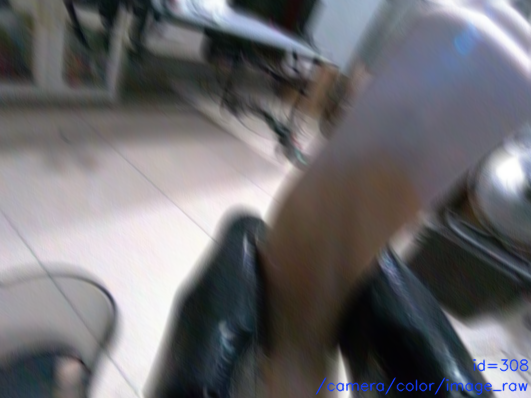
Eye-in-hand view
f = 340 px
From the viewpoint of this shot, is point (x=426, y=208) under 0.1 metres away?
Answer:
yes
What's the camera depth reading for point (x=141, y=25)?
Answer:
0.868 metres
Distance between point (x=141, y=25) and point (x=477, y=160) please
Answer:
0.989 metres
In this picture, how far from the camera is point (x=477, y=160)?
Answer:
0.060 metres
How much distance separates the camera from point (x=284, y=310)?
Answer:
0.067 metres
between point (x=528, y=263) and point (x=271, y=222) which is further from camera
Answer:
point (x=528, y=263)
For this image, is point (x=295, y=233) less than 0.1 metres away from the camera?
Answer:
yes
